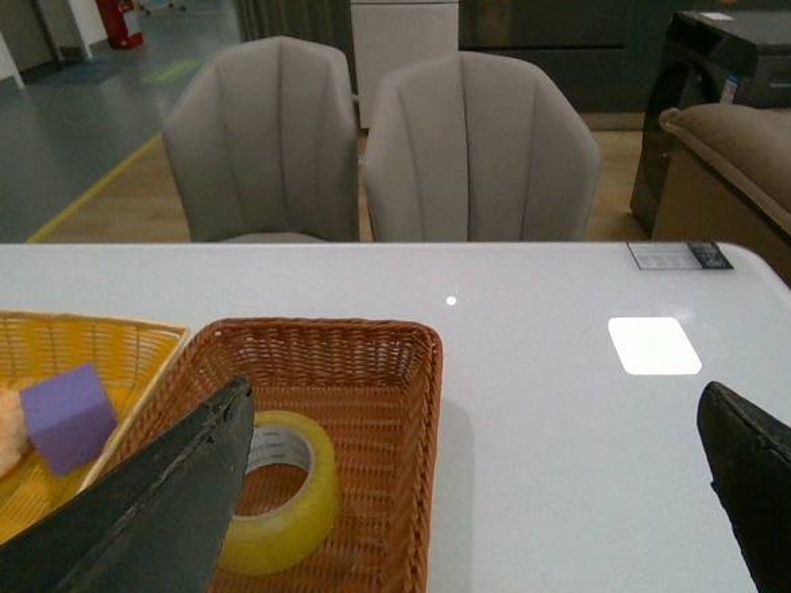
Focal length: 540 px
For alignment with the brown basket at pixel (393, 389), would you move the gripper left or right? left
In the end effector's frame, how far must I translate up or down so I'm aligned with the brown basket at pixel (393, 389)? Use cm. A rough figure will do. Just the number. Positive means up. -30
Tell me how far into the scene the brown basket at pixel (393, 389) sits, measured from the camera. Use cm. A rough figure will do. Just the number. 54
